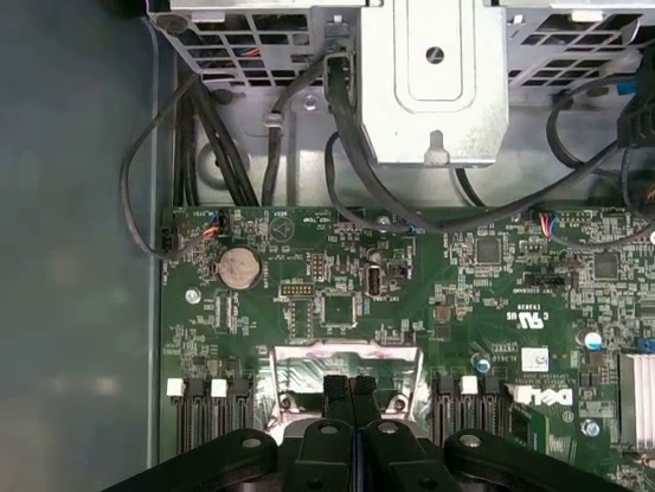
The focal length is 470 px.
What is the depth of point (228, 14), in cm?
16.4
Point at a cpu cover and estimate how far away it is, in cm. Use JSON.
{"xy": [300, 356], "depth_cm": 22.4}
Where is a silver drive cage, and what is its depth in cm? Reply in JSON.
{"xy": [435, 42], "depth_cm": 15.4}
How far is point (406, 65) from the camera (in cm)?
15.5
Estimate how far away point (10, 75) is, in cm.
12.0
